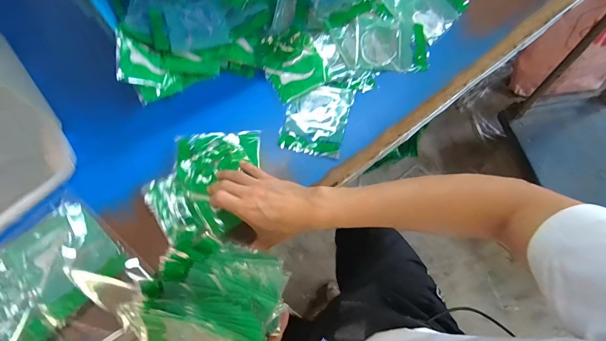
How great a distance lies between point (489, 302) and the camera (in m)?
1.014

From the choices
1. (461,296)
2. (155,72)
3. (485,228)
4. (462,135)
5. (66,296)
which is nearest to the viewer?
(485,228)

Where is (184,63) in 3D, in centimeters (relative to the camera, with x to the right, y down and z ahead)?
(-21.5, -19.4, 54.0)

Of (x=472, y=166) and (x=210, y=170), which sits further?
(x=472, y=166)

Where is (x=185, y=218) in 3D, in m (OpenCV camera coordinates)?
(-0.176, 0.071, 0.444)

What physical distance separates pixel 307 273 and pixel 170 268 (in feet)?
2.788

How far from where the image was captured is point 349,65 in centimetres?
55.1

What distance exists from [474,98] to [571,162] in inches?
18.30

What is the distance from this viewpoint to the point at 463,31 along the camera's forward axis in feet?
1.942

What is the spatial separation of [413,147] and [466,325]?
21.66 inches

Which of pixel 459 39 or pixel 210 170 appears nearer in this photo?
pixel 210 170

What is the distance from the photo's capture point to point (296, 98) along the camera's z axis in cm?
53.3

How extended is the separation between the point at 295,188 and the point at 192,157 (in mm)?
182

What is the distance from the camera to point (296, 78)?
0.540 metres

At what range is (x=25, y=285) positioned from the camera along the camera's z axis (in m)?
0.394

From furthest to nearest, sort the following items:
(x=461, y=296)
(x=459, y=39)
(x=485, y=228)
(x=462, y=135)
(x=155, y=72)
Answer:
1. (x=462, y=135)
2. (x=461, y=296)
3. (x=459, y=39)
4. (x=155, y=72)
5. (x=485, y=228)

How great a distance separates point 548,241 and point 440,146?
1391 mm

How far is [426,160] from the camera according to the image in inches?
49.27

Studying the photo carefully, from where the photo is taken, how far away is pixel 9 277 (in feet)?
1.292

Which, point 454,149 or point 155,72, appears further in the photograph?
point 454,149

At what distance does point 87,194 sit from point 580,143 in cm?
166.2

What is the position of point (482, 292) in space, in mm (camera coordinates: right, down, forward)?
(624, 425, 1034)

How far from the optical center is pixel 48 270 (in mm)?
404
